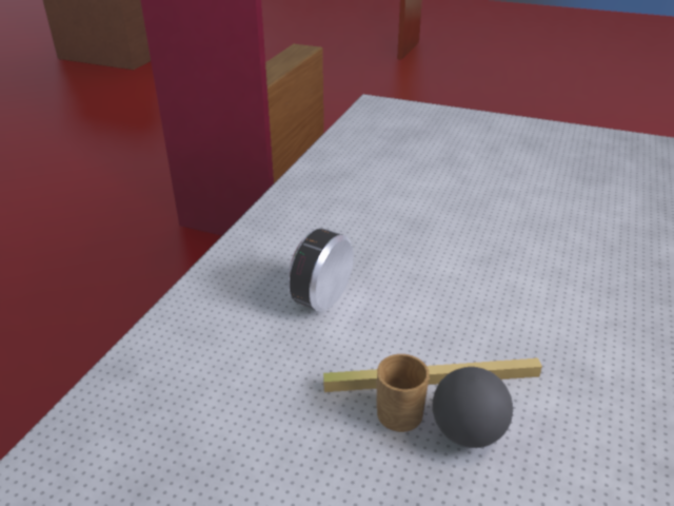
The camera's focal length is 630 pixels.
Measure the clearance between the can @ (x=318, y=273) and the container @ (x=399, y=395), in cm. 12.0 centimeters
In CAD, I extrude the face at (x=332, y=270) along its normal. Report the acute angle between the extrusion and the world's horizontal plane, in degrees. 0 deg
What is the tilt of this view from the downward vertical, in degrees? 55 deg
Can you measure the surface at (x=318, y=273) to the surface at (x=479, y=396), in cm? 20.9 centimeters
